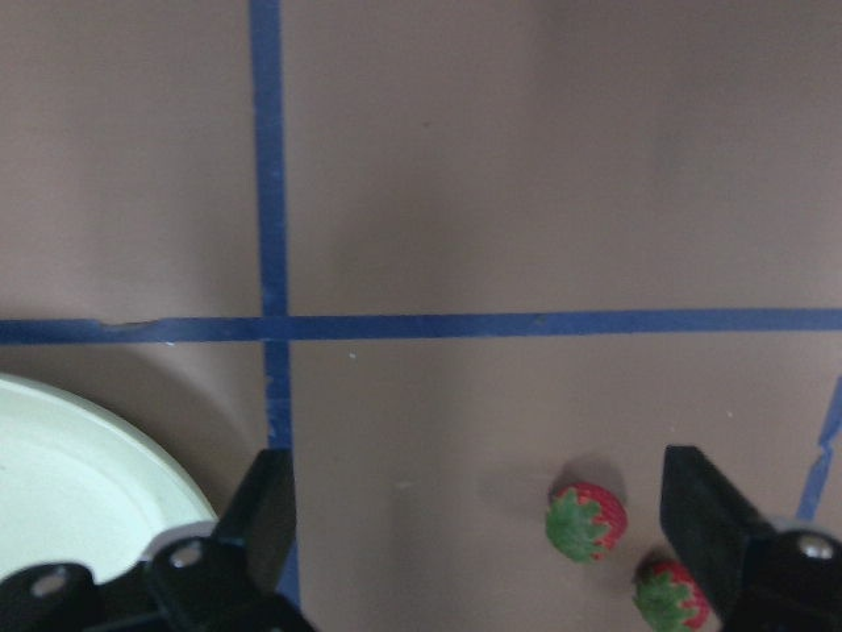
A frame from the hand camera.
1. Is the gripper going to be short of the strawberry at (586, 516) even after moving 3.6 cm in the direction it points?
Yes
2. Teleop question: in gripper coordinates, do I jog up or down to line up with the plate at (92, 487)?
Down
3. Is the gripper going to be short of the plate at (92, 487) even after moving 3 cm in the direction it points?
Yes
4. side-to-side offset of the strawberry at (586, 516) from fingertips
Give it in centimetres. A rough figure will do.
Right: 5 cm
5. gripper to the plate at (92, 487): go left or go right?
Left
